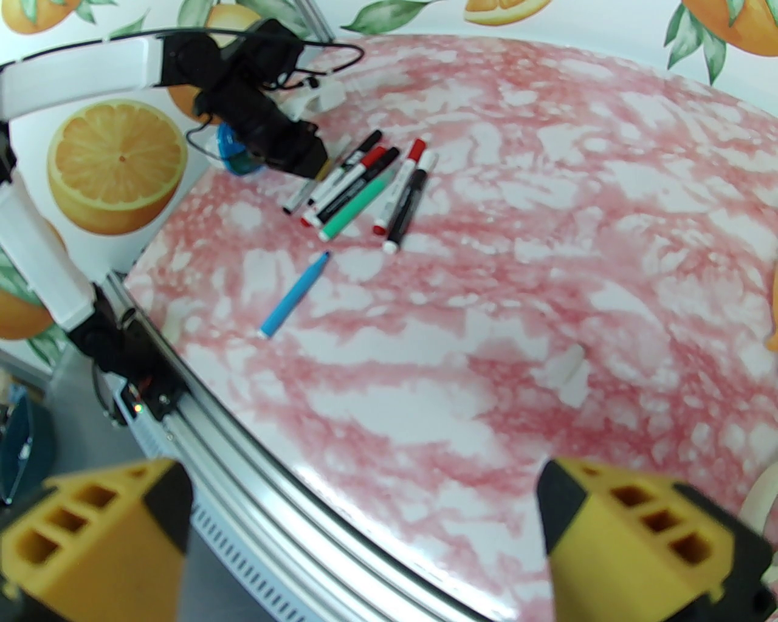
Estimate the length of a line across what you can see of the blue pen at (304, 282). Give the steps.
Physical size ≈ 12.1 cm
Edges: (262, 336), (329, 252)
Apparent size = sqrt((329 - 262)^2 + (336 - 252)^2) = 107 px
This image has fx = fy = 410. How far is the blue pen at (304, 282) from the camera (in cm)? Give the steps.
Distance from the camera = focal length * physical size / apparent size = 410 * 12.1 / 107 = 46.4 cm
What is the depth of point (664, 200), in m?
0.323
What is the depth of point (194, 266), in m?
0.570
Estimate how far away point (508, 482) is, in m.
0.280
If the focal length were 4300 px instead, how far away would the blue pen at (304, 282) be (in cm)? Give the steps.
Distance from the camera = focal length * physical size / apparent size = 4300 * 12.1 / 107 = 486.3 cm
